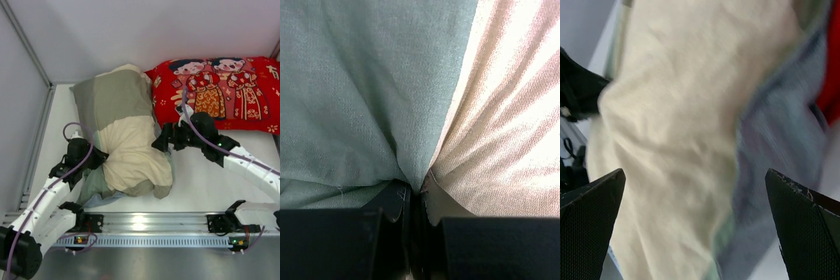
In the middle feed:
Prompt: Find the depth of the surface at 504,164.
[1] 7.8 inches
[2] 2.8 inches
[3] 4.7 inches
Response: 3

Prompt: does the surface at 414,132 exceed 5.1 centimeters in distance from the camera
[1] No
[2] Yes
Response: 2

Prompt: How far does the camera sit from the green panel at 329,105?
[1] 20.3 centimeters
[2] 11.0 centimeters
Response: 2

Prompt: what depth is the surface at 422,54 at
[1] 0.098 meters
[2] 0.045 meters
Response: 1

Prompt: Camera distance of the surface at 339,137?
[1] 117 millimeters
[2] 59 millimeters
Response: 1

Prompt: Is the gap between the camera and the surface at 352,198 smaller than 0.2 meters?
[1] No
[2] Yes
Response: 2

